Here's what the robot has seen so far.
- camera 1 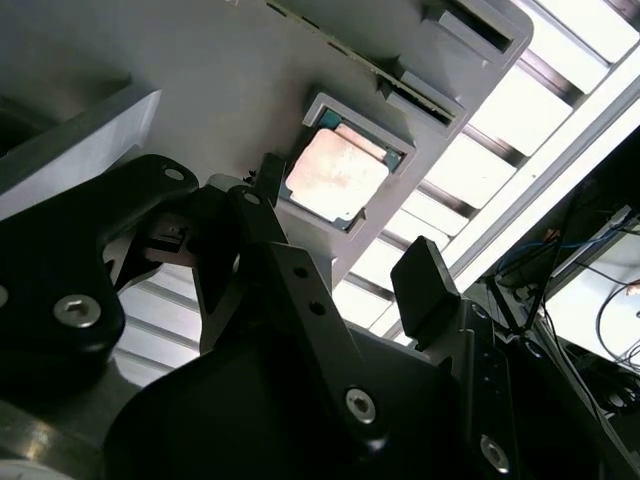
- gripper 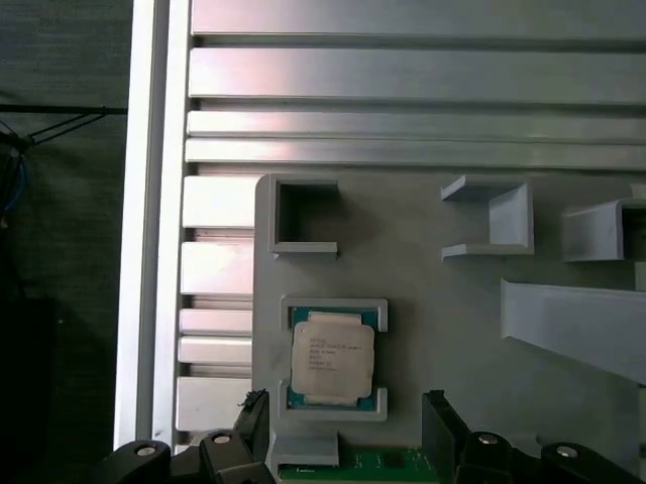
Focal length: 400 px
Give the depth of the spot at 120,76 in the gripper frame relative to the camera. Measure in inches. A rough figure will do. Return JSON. {"estimate_in": 45}
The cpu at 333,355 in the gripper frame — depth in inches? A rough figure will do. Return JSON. {"estimate_in": 8}
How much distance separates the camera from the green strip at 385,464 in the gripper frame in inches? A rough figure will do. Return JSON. {"estimate_in": 8}
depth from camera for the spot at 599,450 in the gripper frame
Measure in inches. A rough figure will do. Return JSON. {"estimate_in": 9}
